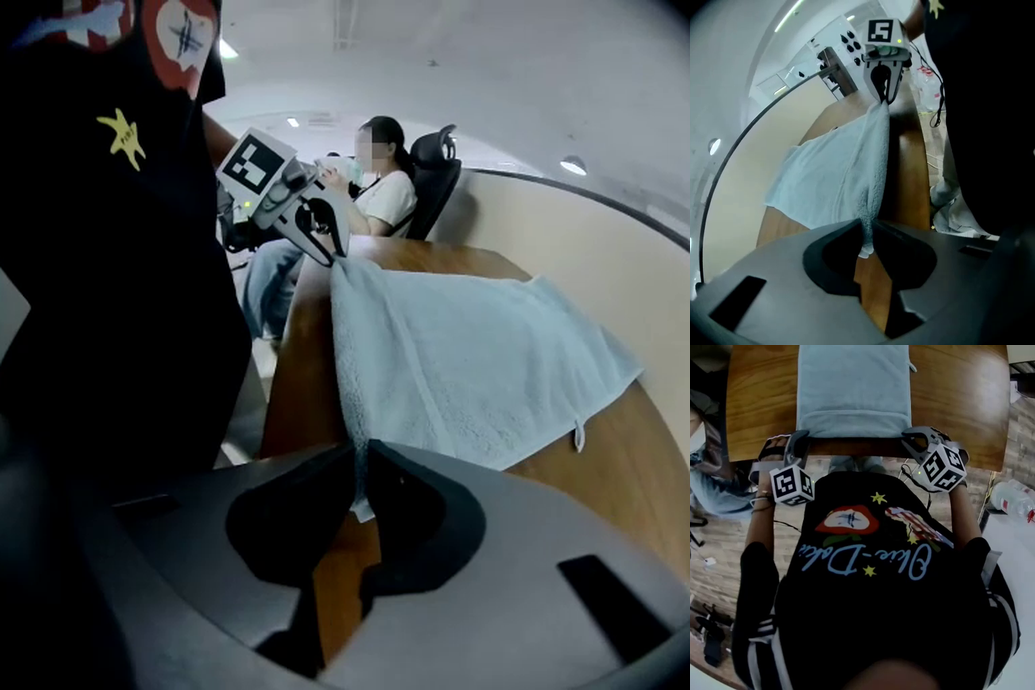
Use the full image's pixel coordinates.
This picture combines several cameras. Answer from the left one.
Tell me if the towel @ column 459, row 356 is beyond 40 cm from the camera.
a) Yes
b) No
b)
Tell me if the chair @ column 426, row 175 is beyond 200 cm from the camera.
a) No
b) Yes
a)
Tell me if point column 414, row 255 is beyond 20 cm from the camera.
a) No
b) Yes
b)
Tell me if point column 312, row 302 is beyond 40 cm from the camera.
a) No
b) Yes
a)
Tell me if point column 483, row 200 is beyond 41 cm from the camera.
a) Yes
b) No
a)
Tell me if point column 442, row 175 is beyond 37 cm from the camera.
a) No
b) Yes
b)
